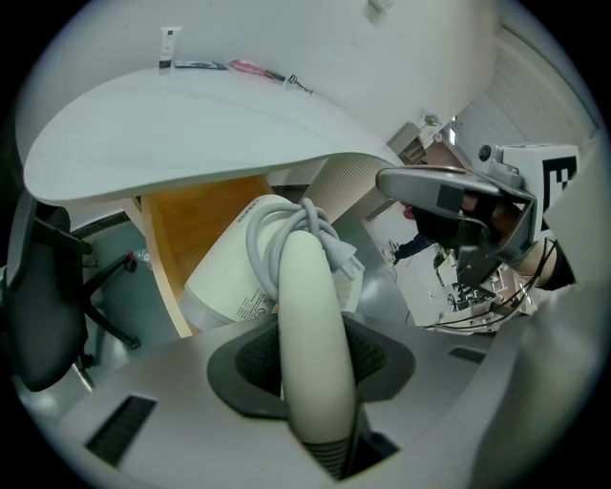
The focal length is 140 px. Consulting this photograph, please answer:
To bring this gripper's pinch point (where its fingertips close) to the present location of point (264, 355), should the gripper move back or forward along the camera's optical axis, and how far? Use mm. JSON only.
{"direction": "back", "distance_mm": 38}

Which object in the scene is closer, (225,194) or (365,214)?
(225,194)

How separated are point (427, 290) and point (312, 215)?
2.807 meters

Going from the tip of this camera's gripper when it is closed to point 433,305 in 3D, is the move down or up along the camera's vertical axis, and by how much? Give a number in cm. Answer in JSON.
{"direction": "down", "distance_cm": 103.9}

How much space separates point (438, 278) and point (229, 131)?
3769mm

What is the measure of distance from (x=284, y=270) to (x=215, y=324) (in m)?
0.066

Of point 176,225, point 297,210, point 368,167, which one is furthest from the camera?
point 368,167

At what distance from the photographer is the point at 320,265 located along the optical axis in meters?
0.097

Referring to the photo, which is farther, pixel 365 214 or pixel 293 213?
pixel 365 214

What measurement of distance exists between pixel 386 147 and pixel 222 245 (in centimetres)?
80.0

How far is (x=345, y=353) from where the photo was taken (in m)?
0.066

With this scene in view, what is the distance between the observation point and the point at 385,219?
2.057 metres

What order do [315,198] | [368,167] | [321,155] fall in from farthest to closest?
[315,198] → [368,167] → [321,155]

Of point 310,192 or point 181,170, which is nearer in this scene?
point 181,170

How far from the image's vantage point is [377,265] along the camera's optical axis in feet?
4.820

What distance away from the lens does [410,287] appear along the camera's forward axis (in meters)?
1.691

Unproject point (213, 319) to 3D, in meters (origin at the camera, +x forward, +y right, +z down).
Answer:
(0.085, -0.067, 0.056)

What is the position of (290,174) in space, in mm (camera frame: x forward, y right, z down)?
(986, -115, -492)

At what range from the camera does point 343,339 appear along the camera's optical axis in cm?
7.2

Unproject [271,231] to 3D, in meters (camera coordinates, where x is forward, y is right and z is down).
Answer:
(0.106, -0.026, -0.008)

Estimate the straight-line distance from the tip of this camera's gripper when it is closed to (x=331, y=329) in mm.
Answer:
39

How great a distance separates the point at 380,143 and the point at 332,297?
730 mm

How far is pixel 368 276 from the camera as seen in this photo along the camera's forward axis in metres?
1.331

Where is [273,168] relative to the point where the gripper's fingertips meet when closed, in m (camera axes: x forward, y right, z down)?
(0.006, -0.037, -0.117)

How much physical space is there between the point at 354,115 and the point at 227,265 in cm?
106.3

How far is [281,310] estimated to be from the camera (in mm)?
83

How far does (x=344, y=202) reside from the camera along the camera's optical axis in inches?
31.70
